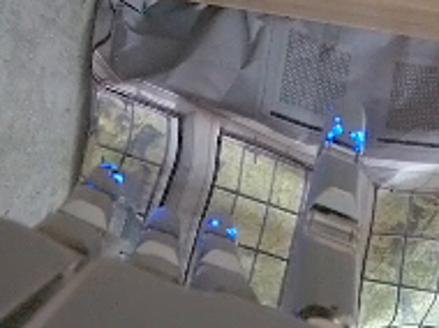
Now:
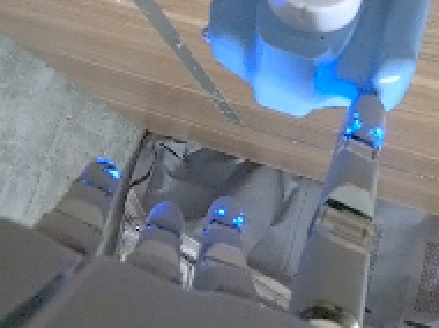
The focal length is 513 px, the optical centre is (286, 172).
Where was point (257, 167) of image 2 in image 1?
[220, 10]
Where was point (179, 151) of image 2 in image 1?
[137, 4]
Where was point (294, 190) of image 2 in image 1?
[260, 29]
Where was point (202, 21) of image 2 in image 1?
out of view
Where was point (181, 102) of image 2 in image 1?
out of view
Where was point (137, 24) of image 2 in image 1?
out of view
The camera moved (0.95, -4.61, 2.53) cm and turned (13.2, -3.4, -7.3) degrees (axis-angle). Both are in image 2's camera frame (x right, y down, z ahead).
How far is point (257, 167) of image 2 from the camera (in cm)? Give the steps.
Same point in image 1: (220, 10)
Lens distortion: small, but non-square pixels can throw off triangulation
Estimated depth ≈ 83.3 cm
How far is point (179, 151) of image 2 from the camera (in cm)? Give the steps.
Same point in image 1: (137, 4)
Lens distortion: small, but non-square pixels can throw off triangulation
Estimated depth ≈ 85.2 cm
